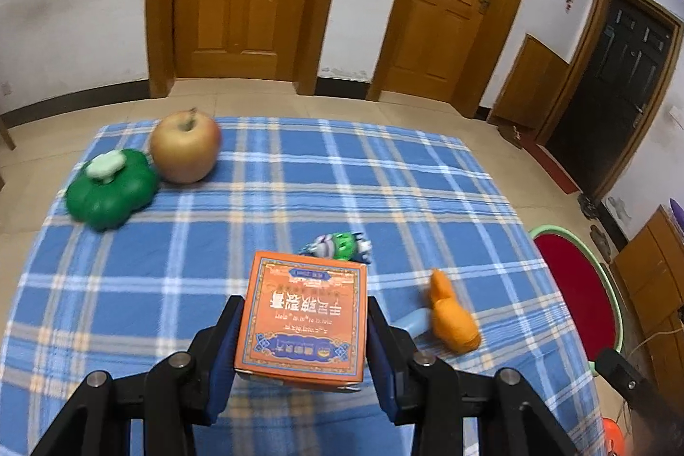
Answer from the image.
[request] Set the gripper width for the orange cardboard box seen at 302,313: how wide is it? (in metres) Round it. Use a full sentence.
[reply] A grasp on the orange cardboard box seen at 302,313 requires a jaw opening of about 0.04 metres.
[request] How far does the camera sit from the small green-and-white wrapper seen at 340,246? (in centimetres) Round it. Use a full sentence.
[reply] Along the camera's viewing axis, the small green-and-white wrapper seen at 340,246 is 22 centimetres out.
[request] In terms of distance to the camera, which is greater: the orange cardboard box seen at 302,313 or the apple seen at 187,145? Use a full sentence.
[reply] As for the orange cardboard box seen at 302,313 and the apple seen at 187,145, the farther away is the apple.
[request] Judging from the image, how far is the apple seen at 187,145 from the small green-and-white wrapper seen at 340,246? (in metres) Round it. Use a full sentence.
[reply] The estimated distance from the small green-and-white wrapper seen at 340,246 to the apple seen at 187,145 is 0.15 metres.
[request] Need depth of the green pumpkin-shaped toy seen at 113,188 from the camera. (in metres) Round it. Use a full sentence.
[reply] In this image, the depth of the green pumpkin-shaped toy seen at 113,188 is roughly 0.21 metres.
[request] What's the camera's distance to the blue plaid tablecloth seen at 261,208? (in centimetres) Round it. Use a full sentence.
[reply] The camera sees the blue plaid tablecloth seen at 261,208 at a depth of 26 centimetres.
